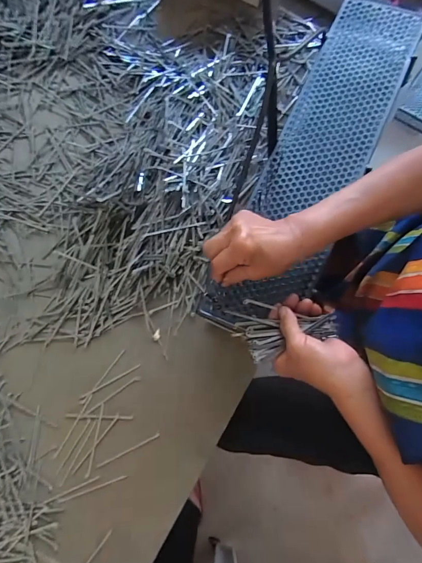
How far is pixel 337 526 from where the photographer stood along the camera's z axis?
0.984m

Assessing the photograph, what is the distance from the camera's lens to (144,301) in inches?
22.67

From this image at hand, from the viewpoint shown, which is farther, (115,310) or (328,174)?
(115,310)

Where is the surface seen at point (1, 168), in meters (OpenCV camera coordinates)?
(-0.394, -0.213, 0.645)

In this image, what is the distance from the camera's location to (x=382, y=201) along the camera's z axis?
387mm

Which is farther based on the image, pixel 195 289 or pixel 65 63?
pixel 65 63

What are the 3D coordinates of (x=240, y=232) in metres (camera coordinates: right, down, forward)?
(0.033, -0.054, 0.375)

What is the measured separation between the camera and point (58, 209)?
0.620 m

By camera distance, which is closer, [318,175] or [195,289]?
[318,175]

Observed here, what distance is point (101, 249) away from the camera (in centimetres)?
58.1

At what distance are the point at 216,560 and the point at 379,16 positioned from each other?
1259mm

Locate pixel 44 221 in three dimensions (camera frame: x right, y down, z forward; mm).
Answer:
(-300, -108, 616)

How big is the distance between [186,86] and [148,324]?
0.442m

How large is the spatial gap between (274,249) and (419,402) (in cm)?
20.3

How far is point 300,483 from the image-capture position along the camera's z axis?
1040 mm

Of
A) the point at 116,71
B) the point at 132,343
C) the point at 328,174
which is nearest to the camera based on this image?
the point at 328,174

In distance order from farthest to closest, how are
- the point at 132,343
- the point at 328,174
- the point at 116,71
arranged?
the point at 116,71, the point at 132,343, the point at 328,174

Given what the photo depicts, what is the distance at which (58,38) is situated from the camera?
69.5 cm

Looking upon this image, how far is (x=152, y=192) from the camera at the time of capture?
58.4 centimetres

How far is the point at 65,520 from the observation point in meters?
0.513

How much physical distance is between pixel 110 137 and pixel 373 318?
1.830ft

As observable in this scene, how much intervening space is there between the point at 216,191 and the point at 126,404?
0.380 m

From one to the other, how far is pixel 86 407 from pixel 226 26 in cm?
74.9
